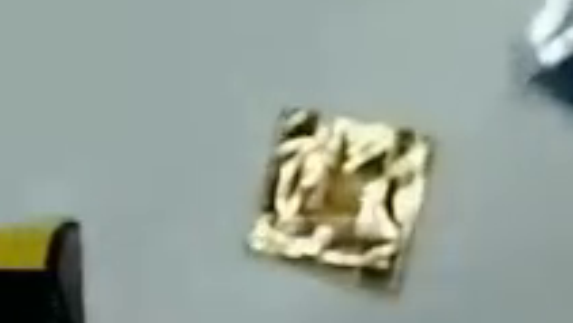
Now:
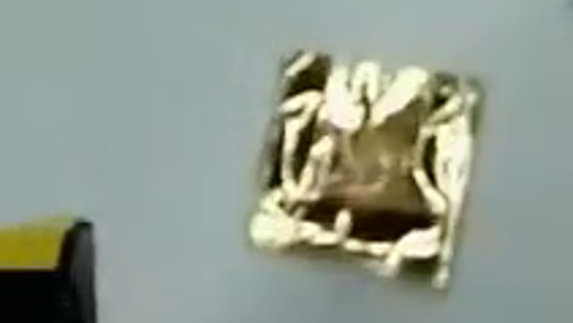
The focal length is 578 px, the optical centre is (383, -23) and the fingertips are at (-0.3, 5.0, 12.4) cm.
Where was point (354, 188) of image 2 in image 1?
[331, 215]
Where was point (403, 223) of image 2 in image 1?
[367, 243]
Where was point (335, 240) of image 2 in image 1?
[314, 252]
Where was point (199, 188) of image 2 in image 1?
[202, 206]
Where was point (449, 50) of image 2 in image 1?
[409, 111]
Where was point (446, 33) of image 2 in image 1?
[407, 97]
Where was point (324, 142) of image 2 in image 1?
[311, 178]
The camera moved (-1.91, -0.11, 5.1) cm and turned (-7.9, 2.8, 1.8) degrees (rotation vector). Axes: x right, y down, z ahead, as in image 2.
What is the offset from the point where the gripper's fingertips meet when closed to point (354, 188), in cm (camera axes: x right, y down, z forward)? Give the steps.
Match in image 1: (331, 215)
Lens distortion: too large to triangulate
Depth ≈ 16.1 cm
Right of the camera ≈ -0.9 cm
Down from the camera ≈ 6.2 cm
Offset = (right, down, depth) - fingertips = (-0.9, 6.2, 16.1) - (-0.3, 5.0, 12.4) = (-0.6, 1.2, 3.7) cm
Between the fingers? no
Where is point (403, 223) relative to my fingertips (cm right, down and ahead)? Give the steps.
Match in image 1: (367, 243)
Lens distortion: too large to triangulate
Depth ≈ 15.4 cm
Right of the camera ≈ 0.5 cm
Down from the camera ≈ 7.0 cm
Offset = (right, down, depth) - fingertips = (0.5, 7.0, 15.4) - (-0.3, 5.0, 12.4) = (0.8, 2.0, 3.0) cm
Between the fingers? no
